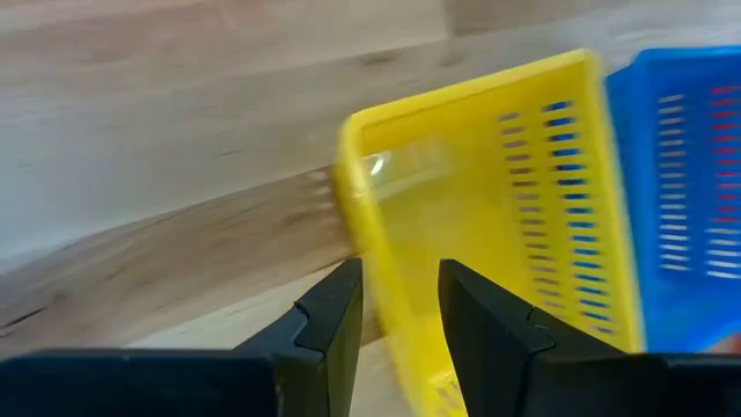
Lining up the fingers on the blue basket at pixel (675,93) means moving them 0.18 metres right and 0.05 metres up.
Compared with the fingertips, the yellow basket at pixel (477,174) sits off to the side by 0.04 metres right.
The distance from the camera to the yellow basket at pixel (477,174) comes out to 0.19 metres.
